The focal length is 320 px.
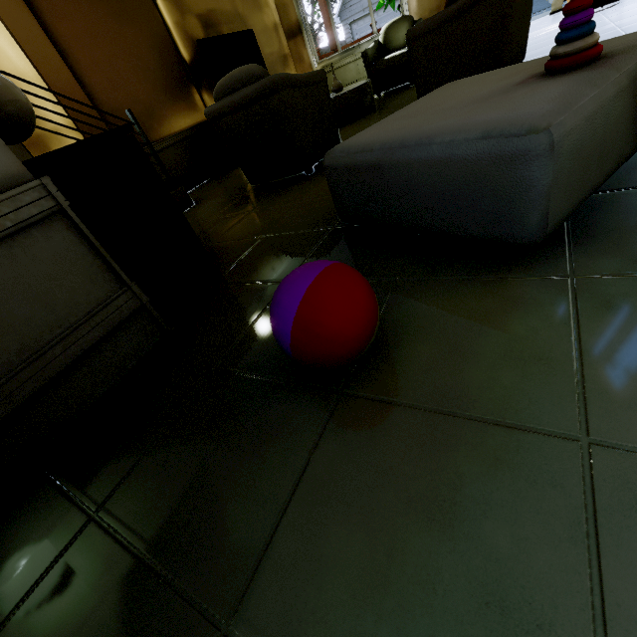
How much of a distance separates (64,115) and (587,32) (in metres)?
3.53

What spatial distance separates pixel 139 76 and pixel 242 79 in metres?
2.74

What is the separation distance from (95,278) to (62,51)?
13.3 feet

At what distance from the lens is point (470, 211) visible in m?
1.00

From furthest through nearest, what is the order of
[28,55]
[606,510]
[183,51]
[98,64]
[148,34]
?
[183,51], [148,34], [98,64], [28,55], [606,510]

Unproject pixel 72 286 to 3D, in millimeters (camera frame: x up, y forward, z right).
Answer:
(109, 1076, -832)

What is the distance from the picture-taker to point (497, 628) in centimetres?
44

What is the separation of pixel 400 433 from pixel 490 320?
403 mm

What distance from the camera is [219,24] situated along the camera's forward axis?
5.07 metres

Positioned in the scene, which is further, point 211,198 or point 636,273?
point 211,198

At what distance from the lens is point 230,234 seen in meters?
2.30

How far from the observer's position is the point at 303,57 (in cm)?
646

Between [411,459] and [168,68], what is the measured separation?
5.78 m

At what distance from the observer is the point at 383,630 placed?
47cm

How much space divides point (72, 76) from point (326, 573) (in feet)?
16.5

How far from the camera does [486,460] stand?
0.60 m

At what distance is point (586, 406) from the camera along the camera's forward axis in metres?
0.61

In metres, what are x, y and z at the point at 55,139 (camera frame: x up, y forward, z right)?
(1.91, 3.41, -2.82)

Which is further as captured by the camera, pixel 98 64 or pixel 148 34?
pixel 148 34

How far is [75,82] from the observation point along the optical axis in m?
3.49

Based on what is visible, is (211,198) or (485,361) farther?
(211,198)

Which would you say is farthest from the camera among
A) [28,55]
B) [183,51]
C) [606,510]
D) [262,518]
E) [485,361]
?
[183,51]

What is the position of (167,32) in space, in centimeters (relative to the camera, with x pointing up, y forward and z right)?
(393, 438, -207)
